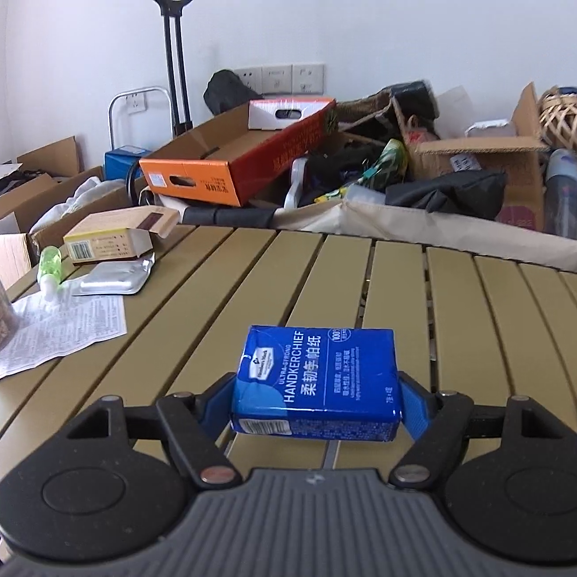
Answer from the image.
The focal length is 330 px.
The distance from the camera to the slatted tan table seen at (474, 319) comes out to 0.270 m.
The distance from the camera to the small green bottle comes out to 0.307 m.
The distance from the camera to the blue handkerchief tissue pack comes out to 0.131 m.
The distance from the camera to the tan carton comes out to 0.342 m.
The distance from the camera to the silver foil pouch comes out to 0.308 m.
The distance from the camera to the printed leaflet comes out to 0.254 m.
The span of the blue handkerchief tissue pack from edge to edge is 0.069 m.
